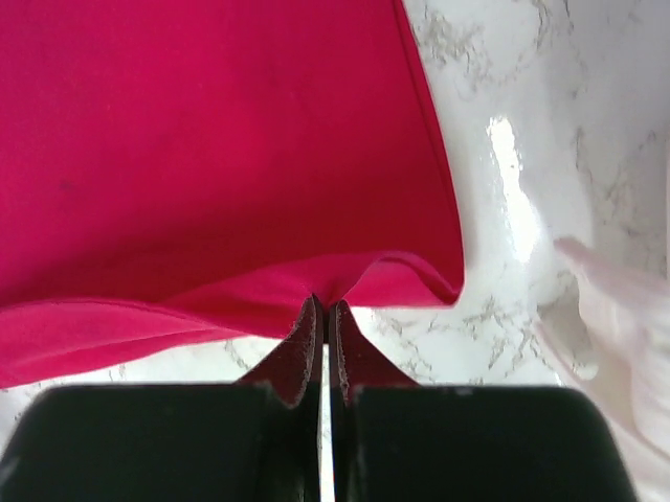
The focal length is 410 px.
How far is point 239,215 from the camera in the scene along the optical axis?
0.27 meters

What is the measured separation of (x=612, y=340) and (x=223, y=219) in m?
0.24

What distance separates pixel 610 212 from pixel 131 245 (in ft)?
1.00

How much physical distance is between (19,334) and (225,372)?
0.481ft

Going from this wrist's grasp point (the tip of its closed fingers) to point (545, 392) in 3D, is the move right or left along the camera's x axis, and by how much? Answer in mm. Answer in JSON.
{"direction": "right", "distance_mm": 20}

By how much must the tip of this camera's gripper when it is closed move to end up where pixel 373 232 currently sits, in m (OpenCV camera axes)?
(0.026, -0.032, 0.094)

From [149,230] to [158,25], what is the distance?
131 millimetres

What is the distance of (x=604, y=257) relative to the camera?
220 mm

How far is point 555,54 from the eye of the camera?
190 millimetres

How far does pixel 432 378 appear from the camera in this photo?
281mm

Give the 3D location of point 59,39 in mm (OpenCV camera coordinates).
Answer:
(-167, -130, 247)

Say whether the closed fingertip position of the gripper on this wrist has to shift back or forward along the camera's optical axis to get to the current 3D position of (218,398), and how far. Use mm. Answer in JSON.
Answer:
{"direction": "back", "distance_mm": 115}

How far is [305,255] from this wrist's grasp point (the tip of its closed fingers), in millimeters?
114

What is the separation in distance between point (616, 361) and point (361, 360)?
19.9 cm

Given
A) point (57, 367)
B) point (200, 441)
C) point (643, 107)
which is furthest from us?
point (57, 367)

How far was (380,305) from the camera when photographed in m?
0.26

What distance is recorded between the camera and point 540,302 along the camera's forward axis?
0.787 feet

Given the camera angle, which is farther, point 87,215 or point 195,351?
point 195,351

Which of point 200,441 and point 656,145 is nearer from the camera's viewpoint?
point 200,441

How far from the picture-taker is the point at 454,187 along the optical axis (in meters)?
0.23

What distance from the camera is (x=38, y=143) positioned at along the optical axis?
0.28 m

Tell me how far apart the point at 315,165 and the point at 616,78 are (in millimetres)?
153

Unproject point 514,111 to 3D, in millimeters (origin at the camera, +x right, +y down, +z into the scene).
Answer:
(91, -70, 203)

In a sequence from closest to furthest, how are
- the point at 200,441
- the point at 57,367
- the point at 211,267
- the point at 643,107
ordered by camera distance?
the point at 200,441 < the point at 643,107 < the point at 211,267 < the point at 57,367

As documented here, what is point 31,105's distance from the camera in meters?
0.27

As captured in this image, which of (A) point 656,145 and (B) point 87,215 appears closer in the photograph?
(A) point 656,145

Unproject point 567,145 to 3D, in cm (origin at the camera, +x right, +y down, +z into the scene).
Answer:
(11.8, -5.3, 20.3)
